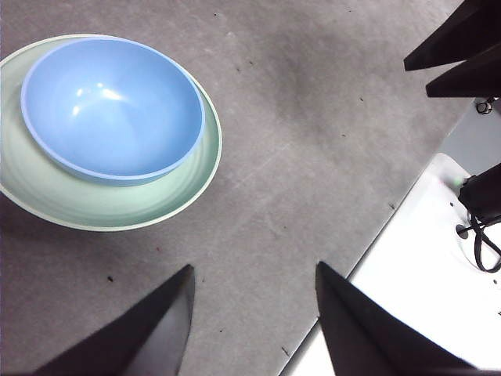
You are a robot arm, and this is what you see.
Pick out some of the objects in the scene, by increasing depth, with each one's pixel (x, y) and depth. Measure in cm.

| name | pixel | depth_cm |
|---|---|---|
| light green plate | [27, 177] | 28.7 |
| blue bowl | [111, 110] | 33.9 |

